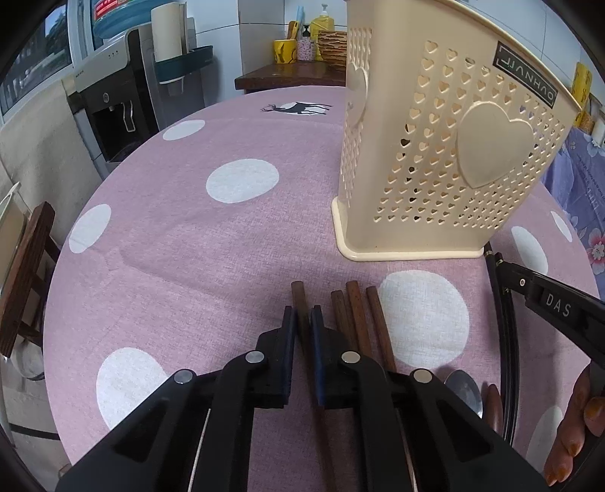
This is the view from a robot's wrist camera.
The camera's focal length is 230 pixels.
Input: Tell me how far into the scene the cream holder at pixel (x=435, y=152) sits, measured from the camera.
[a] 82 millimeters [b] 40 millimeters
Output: [a]
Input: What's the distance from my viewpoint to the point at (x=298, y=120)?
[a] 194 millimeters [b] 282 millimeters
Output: [b]
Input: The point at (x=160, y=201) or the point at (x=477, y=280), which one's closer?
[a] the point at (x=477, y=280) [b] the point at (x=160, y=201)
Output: [a]
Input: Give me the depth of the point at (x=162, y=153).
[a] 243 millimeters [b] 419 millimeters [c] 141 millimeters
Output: [a]
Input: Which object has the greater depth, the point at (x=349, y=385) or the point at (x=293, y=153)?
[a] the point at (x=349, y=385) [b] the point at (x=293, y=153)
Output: [b]
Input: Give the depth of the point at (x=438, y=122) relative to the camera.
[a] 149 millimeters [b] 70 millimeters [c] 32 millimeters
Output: [b]
